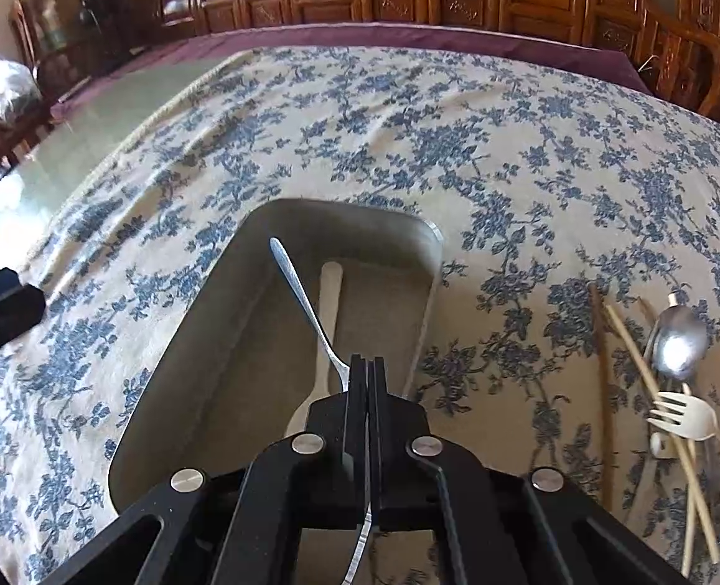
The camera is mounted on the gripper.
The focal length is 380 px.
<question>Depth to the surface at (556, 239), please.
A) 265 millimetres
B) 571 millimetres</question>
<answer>A</answer>
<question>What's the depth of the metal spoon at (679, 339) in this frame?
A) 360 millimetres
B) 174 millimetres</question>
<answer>B</answer>
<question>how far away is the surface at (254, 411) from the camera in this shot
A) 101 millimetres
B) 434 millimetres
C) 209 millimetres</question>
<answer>C</answer>
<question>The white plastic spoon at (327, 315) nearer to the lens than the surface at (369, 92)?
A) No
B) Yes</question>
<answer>B</answer>
